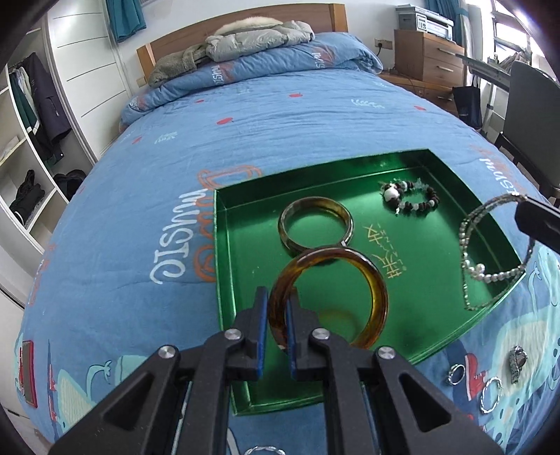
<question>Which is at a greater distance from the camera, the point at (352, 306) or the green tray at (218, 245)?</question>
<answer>green tray at (218, 245)</answer>
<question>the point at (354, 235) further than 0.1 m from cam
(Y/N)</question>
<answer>Y</answer>
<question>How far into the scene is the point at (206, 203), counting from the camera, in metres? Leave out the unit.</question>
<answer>0.274</answer>
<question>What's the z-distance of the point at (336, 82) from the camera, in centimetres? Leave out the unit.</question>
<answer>66.3</answer>
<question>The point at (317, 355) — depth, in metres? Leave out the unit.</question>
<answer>0.072</answer>
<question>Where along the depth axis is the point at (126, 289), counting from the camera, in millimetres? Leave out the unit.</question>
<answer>209</answer>
